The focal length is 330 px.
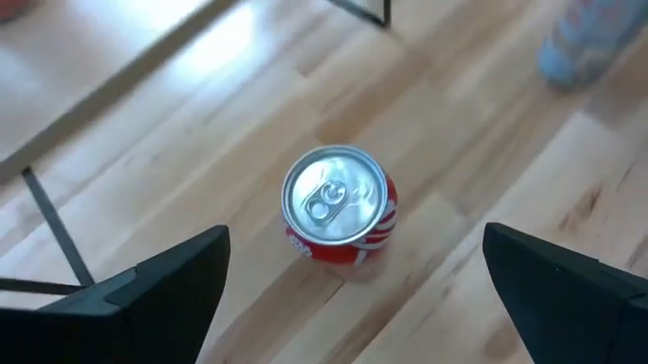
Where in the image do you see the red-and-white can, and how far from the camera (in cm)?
(336, 214), 16.4 cm

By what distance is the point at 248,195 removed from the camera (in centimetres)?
31.5

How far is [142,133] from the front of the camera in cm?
36.7

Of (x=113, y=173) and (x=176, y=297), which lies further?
(x=113, y=173)

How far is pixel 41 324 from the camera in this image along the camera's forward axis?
0.146ft

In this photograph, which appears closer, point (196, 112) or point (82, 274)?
point (82, 274)

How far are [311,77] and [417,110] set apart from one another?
120 millimetres

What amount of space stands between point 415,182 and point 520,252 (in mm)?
208

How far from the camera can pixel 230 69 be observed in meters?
0.381

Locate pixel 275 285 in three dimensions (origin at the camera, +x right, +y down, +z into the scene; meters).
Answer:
(-0.043, 0.086, 0.279)

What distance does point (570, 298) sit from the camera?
7.2 centimetres

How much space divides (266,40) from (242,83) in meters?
0.064

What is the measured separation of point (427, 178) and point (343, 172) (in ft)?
0.475

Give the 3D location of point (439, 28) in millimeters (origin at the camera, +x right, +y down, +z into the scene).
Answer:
(123, -169, 352)

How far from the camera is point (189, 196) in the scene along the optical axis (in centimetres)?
32.6

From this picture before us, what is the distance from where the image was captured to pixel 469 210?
27.5 centimetres

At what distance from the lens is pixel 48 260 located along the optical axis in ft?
1.069

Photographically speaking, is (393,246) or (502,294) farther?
(393,246)
